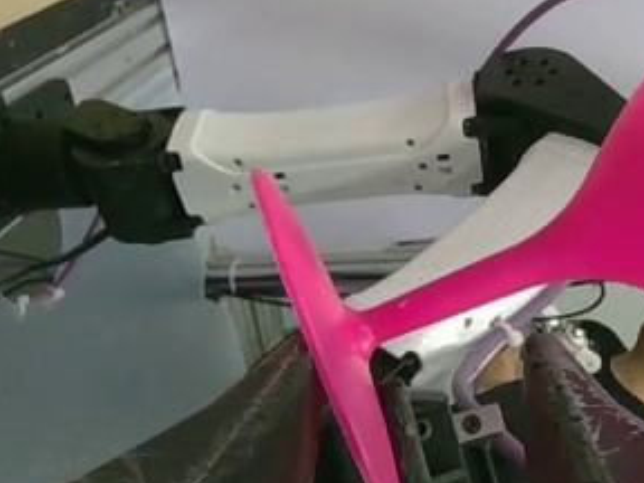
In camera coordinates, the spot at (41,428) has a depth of 69.1 centimeters.
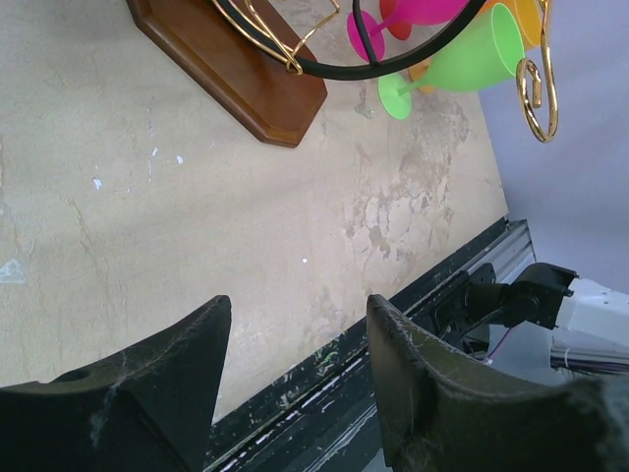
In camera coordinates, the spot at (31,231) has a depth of 26.5 centimeters.
